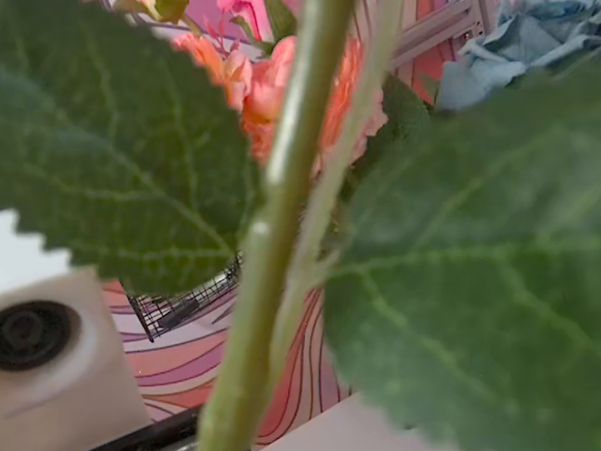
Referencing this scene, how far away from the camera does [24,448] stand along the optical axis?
12.4 cm

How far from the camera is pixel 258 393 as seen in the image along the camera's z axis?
0.228 ft

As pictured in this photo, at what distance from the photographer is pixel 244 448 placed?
0.07m

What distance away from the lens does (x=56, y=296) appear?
10.1 centimetres

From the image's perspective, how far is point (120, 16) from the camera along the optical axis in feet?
0.24

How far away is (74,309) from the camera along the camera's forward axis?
0.11 metres

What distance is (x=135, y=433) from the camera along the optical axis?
0.15m

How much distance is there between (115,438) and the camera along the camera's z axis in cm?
14.5

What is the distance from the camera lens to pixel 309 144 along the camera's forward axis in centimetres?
6.3
